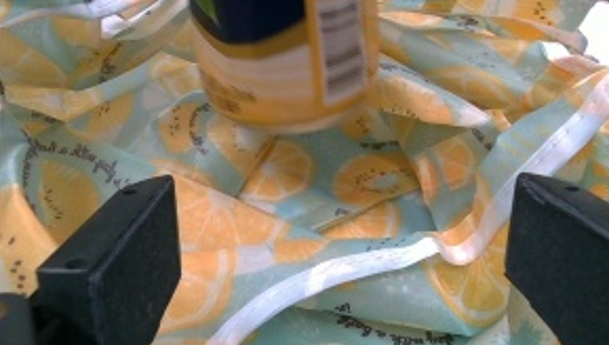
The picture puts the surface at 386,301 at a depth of 13.7cm.
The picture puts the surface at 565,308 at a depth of 7.9cm.
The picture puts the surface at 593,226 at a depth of 7.5cm.
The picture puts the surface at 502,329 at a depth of 13.6cm.
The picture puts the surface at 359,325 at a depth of 14.0cm.
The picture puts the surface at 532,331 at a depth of 12.6cm.
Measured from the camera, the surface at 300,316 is 13.8cm away.
